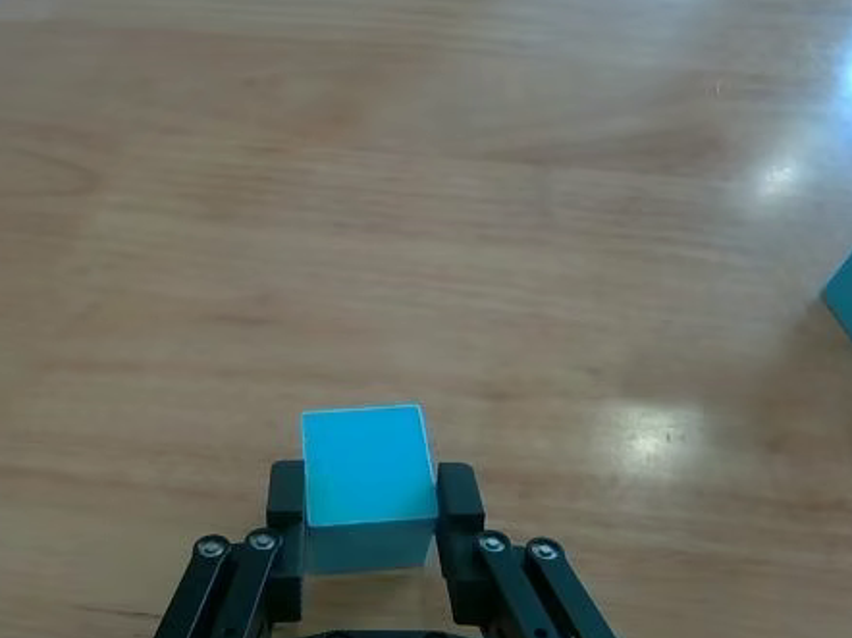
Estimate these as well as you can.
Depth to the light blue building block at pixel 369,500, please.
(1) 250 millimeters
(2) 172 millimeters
2
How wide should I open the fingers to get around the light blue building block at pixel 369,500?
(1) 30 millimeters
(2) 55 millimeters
1
